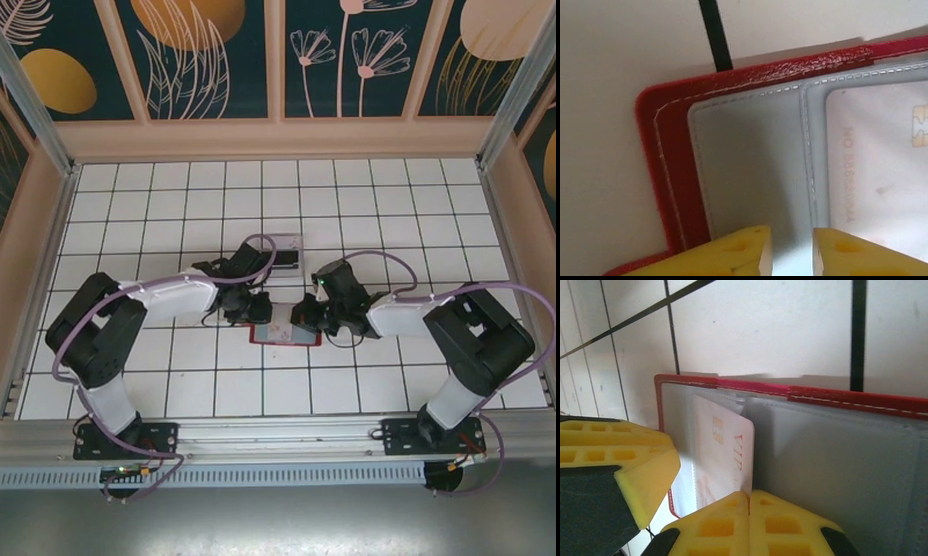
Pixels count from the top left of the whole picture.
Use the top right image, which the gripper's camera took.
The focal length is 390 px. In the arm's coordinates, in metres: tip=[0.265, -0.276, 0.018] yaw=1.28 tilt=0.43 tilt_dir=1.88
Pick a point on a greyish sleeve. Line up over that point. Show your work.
Greyish sleeve: pixel (750, 161)
Spot straight below the gripper: (784, 234)
Gap right in the picture: about -0.009 m
Gap up in the picture: about 0.021 m
Picture right, in the arm's axes = (cos(yaw), sin(yaw)) = (cos(1.28), sin(1.28)) = (0.287, 0.958)
Picture up, in the arm's axes = (-sin(yaw), cos(yaw)) = (-0.958, 0.287)
Move = gap right * picture right + gap up * picture up = -0.009 * (0.287, 0.958) + 0.021 * (-0.958, 0.287) = (-0.023, -0.003) m
Goal = tip + move = (0.265, -0.276) + (-0.023, -0.003) = (0.242, -0.279) m
Length of the move = sqrt((-0.023)^2 + (-0.003)^2) = 0.023 m
Lined up before moving (within 0.02 m)? 0.023 >= 0.02, so no
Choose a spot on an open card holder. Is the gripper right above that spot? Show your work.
Open card holder: pixel (664, 171)
Spot straight below the gripper: (784, 234)
Gap right in the picture: about -0.029 m
Gap up in the picture: about 0.020 m
Picture right, in the arm's axes = (cos(yaw), sin(yaw)) = (cos(1.28), sin(1.28)) = (0.287, 0.958)
Picture up, in the arm's axes = (-sin(yaw), cos(yaw)) = (-0.958, 0.287)
Move = gap right * picture right + gap up * picture up = -0.029 * (0.287, 0.958) + 0.020 * (-0.958, 0.287) = (-0.027, -0.022) m
Goal = tip + move = (0.265, -0.276) + (-0.027, -0.022) = (0.238, -0.298) m
Length of the move = sqrt((-0.027)^2 + (-0.022)^2) = 0.035 m
Lined up (within 0.02 m)? 0.035 >= 0.02, so no
